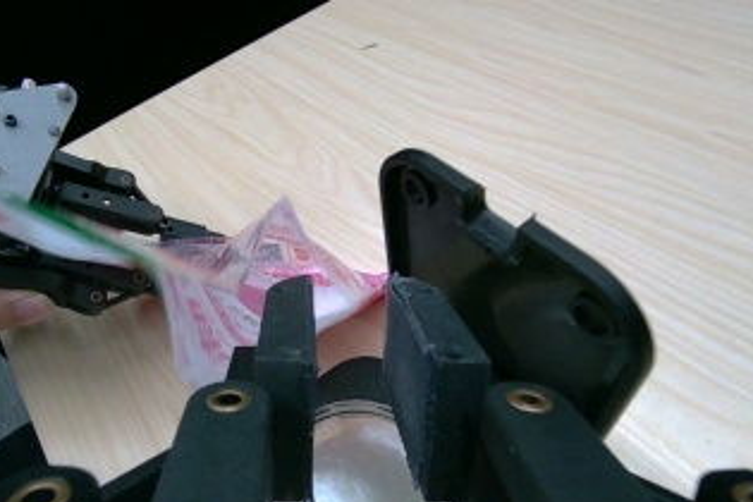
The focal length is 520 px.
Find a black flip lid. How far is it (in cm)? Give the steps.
Pixel: (503, 288)
Endpoints: (383, 206), (641, 383)
Span in the image = sqrt((641 - 383)^2 + (383 - 206)^2) = 313 px
True span ≈ 7.2 cm
Depth = focal length * true span / span in the image = 520 * 7.2 / 313 = 12.0 cm
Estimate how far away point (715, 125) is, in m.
0.328
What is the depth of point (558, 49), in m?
0.412
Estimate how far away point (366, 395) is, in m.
0.172
